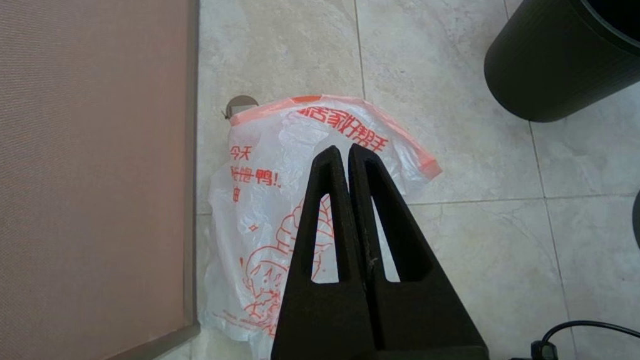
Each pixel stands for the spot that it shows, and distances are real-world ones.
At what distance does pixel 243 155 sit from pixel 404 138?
0.246m

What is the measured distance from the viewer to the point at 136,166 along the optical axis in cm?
45.4

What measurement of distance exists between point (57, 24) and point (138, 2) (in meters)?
0.171

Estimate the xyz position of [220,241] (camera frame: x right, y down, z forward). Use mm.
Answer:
(-125, 76, 504)

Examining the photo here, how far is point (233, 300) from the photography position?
49.0cm

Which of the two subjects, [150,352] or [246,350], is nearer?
[150,352]

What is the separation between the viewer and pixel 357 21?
0.790 m

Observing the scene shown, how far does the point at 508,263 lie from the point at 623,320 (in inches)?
8.22

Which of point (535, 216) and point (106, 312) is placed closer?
point (106, 312)

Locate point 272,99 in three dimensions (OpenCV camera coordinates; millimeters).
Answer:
(-87, -144, 726)

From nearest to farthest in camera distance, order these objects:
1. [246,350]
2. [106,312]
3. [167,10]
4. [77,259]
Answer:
[77,259], [106,312], [167,10], [246,350]

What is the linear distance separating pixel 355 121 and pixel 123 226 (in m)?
0.314

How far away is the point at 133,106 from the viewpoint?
17.81 inches

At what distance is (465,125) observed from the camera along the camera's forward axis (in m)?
0.752

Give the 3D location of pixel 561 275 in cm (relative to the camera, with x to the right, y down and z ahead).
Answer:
(40.7, 16.2, 69.5)

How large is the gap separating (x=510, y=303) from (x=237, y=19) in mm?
694

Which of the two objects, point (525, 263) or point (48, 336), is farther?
point (525, 263)

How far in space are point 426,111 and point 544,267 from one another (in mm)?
336

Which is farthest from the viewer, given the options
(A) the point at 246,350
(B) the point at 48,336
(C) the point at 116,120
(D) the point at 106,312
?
(A) the point at 246,350

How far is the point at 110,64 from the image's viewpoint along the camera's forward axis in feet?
1.341

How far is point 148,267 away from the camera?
462 mm

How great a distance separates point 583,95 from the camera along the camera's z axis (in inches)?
25.07

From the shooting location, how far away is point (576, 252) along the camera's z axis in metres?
0.708
